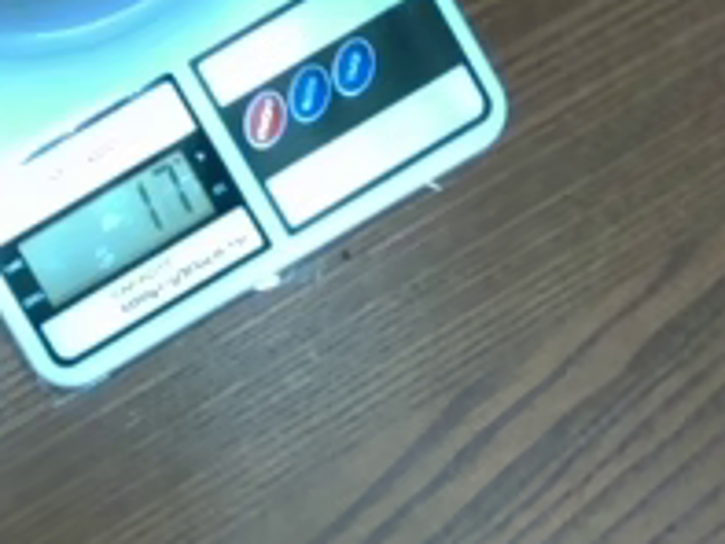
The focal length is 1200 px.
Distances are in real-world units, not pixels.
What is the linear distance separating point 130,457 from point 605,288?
0.146 metres

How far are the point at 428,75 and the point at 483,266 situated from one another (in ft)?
0.192

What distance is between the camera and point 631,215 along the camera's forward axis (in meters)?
0.373

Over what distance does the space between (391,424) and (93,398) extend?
0.086 meters

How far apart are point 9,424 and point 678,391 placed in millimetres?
193

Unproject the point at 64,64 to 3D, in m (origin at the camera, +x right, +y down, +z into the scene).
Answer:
(-0.082, -0.058, 0.321)

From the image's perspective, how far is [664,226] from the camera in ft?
1.229

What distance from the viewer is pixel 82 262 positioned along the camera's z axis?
322 millimetres

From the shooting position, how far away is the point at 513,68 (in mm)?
369

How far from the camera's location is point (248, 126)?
0.333 metres

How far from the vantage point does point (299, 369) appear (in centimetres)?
34.9

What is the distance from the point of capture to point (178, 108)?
328mm

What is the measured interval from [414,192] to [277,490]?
9.5 cm

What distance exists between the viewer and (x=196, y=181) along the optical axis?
0.330 m

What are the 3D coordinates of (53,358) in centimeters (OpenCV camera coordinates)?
(-8.5, 2.4, 32.0)

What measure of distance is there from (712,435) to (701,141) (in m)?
0.086

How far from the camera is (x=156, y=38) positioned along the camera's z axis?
327 millimetres

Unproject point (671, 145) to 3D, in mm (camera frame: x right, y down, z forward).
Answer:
(87, -37, 377)
